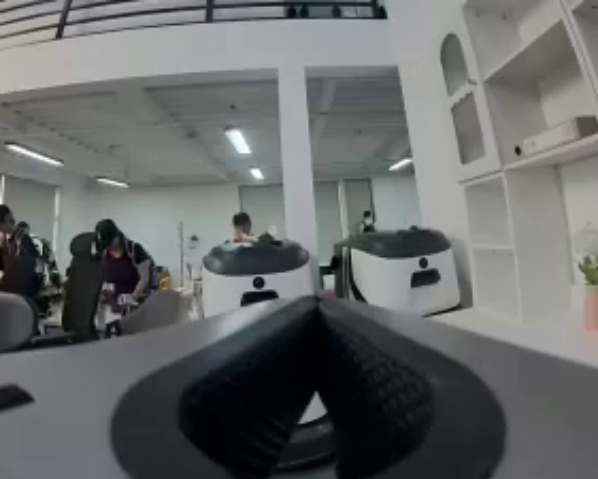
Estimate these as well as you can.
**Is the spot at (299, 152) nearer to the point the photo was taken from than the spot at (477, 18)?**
no

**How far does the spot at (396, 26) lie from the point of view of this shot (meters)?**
2.15 m from the camera.

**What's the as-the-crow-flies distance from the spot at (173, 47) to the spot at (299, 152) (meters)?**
1.36 m or so.

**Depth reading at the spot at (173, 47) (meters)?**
It's roughly 2.21 m from the lens.

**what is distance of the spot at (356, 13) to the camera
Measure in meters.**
Depth: 2.54 m.

